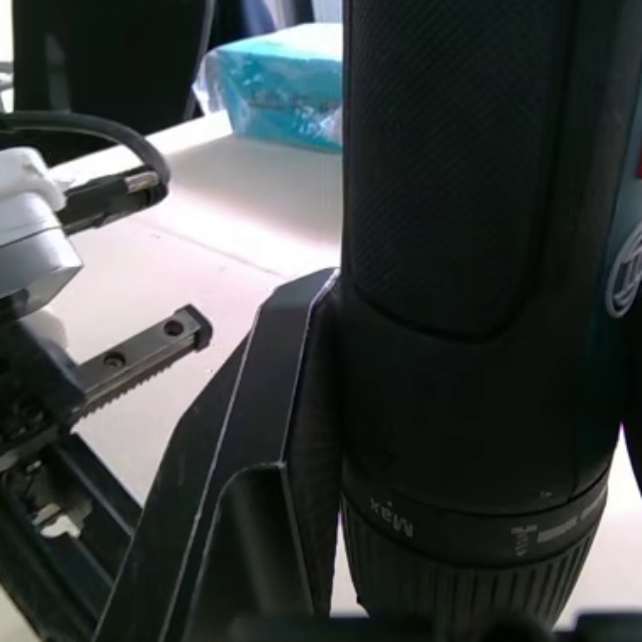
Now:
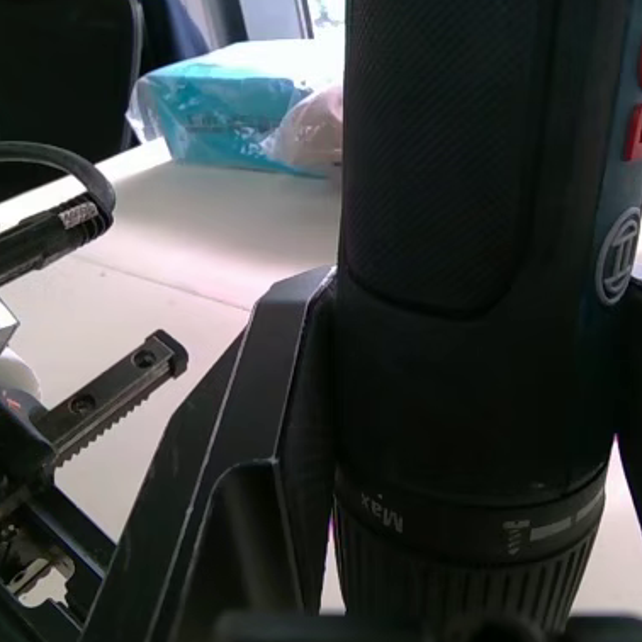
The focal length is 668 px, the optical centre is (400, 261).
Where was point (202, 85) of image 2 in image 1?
[268, 63]
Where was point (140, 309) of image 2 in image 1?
[188, 274]
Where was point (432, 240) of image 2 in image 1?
moved
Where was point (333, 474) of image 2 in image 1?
on the gripper
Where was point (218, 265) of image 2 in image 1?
[269, 238]
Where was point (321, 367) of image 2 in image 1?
on the gripper
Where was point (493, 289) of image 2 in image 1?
moved
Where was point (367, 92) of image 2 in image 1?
on the gripper
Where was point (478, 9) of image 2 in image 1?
on the gripper
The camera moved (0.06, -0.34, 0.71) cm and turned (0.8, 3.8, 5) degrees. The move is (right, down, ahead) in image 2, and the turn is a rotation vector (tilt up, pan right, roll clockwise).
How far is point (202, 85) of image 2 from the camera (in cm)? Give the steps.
Same point in image 1: (268, 63)
Lens distortion: small
Corrected for the turn = (268, 63) rotated by (-0.8, -3.8, -5) degrees = (205, 84)
Disparity in x = 205 - 202 = 3 px, too small to triangulate
Depth by eye ~ 59.9 cm
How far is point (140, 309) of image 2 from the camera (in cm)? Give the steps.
Same point in image 1: (188, 274)
Lens distortion: small
Corrected for the turn = (188, 274) rotated by (-0.8, -3.8, -5) degrees = (140, 305)
Disparity in y = 305 - 309 = -4 px, too small to triangulate
Depth by eye ~ 42.3 cm
